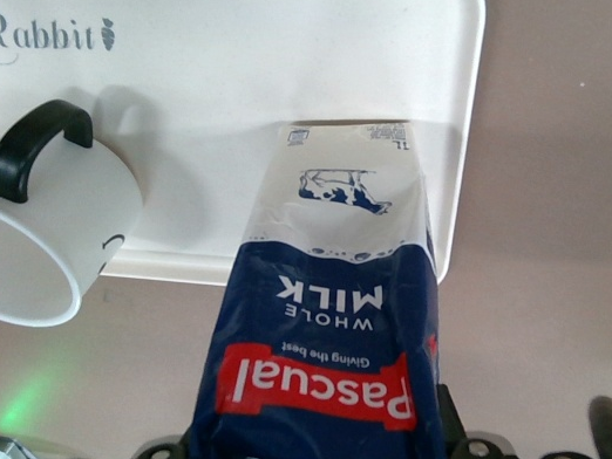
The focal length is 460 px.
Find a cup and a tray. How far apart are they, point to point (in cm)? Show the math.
Cup: pixel (62, 209), depth ≈ 23.9 cm
Tray: pixel (190, 56), depth ≈ 24.5 cm
Offset across the image ≈ 10.6 cm
Depth offset = 24.5 − 23.9 = 0.6 cm
Straight-line distance = √(offset across the image² + depth offset²) = √(10.6² + 0.6²) = 10.6 cm
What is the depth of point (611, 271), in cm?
30.7
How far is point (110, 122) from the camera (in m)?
0.276
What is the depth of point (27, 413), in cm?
57.0
